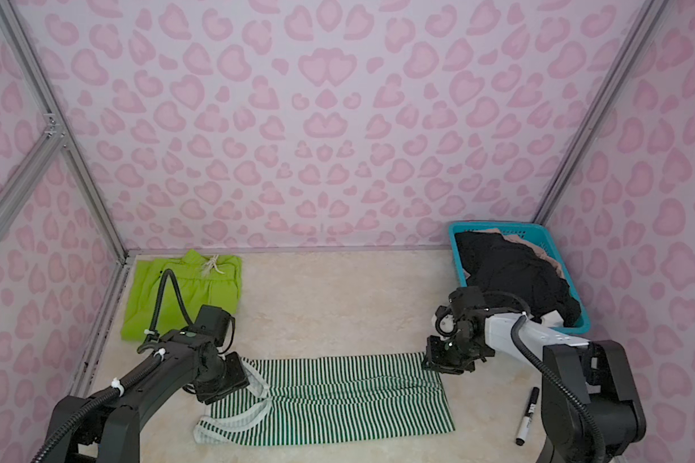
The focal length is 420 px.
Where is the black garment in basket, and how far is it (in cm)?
(550, 294), 99.3 cm
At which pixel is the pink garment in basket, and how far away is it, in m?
(514, 237), 1.146 m
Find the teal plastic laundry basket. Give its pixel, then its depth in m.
(539, 236), 1.132 m
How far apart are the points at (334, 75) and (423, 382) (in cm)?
69.3
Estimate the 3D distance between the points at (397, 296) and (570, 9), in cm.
68.7
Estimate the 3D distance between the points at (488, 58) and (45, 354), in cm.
113.8
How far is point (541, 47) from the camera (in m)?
0.858
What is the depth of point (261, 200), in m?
1.138
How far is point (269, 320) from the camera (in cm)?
107.7
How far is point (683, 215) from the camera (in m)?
0.765
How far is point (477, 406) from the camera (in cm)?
92.1
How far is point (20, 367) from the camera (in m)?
0.861
